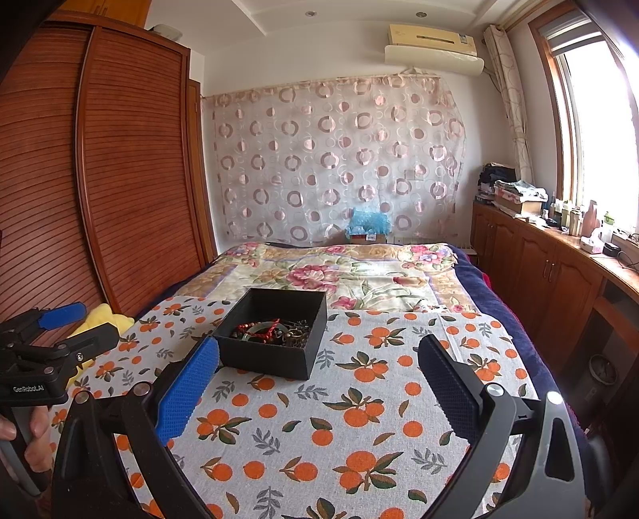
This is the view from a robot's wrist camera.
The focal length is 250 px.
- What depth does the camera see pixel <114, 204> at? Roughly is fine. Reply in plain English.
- Maybe 0.7 m.
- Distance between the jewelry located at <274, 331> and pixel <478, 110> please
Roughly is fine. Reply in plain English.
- Around 2.4 m, point to point.
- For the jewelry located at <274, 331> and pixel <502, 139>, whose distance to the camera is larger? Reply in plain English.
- Pixel <502, 139> is the farther one.
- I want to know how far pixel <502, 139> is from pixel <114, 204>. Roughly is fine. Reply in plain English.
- Straight line: 2.8 m.
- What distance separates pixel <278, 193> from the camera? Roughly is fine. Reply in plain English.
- The camera is 2.1 m from pixel <278, 193>.
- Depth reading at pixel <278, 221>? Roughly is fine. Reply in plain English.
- About 2.2 m from the camera.
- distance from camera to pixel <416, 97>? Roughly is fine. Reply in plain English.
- It's about 1.6 m away.
